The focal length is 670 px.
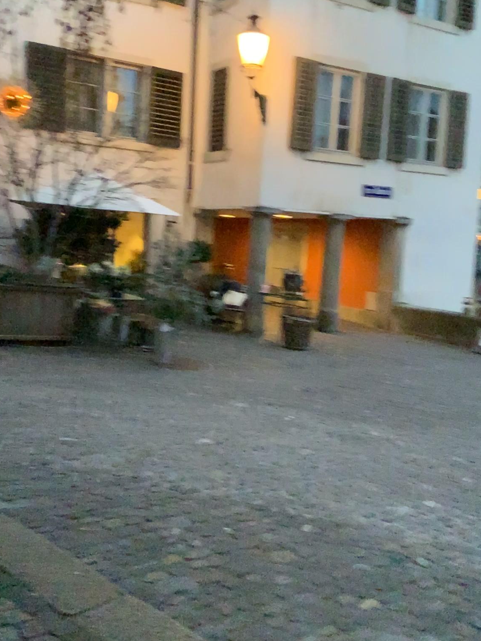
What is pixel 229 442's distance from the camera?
502cm

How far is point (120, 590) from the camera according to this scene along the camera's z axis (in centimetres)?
286

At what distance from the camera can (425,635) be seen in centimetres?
275

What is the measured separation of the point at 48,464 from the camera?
4.20 meters

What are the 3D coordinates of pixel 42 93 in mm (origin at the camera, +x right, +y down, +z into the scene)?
(-1090, -1245, 3612)

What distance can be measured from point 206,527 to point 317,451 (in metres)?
1.58

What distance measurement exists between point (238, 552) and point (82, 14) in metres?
2.85

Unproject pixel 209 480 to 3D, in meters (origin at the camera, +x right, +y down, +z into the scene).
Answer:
(-0.19, 0.99, 4.20)

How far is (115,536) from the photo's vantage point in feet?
11.1

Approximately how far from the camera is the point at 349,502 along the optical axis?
4.02 metres

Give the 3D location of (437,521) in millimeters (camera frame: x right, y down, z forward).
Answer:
(1095, 1113, 3811)

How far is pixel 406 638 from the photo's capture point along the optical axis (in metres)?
2.72

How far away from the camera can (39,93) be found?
361 cm

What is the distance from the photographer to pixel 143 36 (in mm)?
3197
